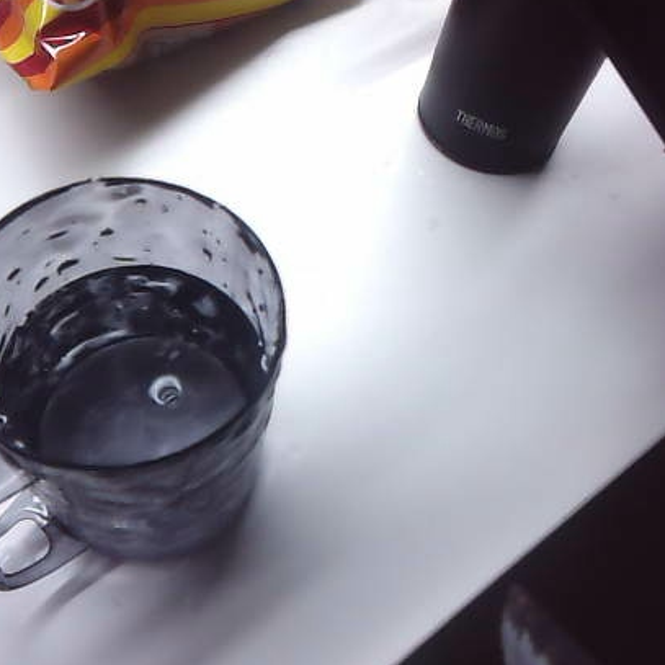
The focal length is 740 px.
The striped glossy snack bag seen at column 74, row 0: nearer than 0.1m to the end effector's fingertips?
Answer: nope
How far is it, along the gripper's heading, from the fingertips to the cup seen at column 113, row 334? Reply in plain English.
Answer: I'd say 0.14m.
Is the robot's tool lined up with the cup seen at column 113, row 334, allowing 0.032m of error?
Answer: nope
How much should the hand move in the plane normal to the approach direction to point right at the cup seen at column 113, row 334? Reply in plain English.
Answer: Aligning the claw with the cup seen at column 113, row 334 in the tool frame takes 0.04m to the left and 0.04m down.
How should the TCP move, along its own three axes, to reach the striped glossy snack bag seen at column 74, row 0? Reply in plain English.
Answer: The gripper should go 0.07m to the left, 0.05m up and 0.23m forward.
